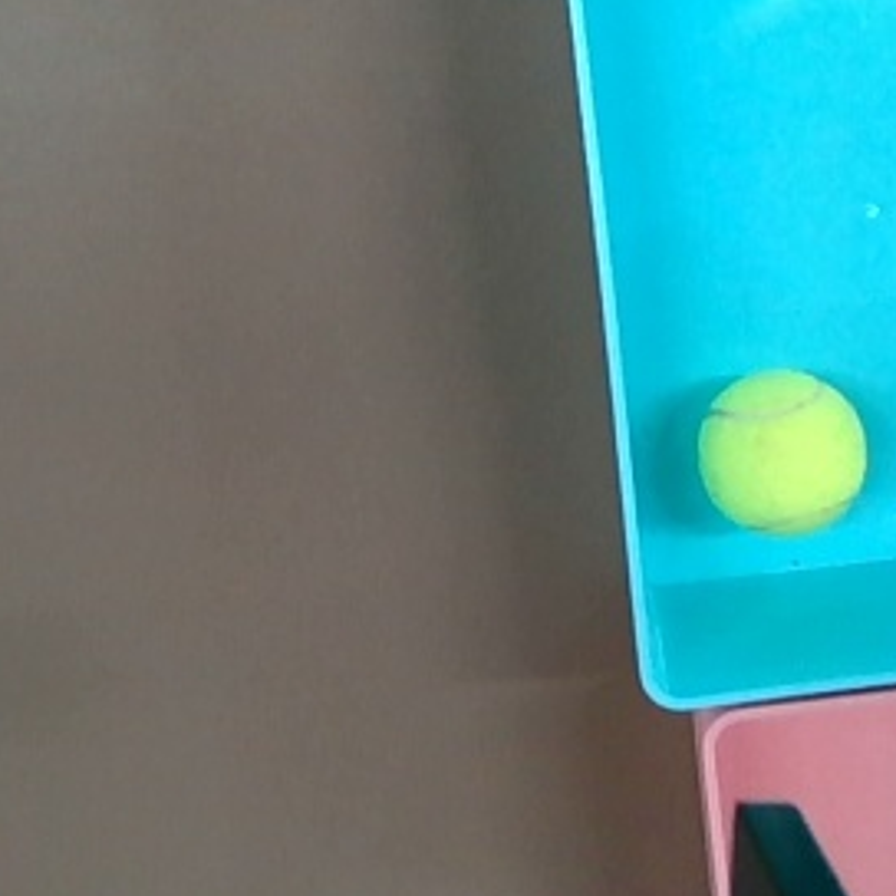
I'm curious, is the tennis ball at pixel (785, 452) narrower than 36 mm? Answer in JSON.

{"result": false}

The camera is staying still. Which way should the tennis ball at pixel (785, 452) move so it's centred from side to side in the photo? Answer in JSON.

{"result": "left"}

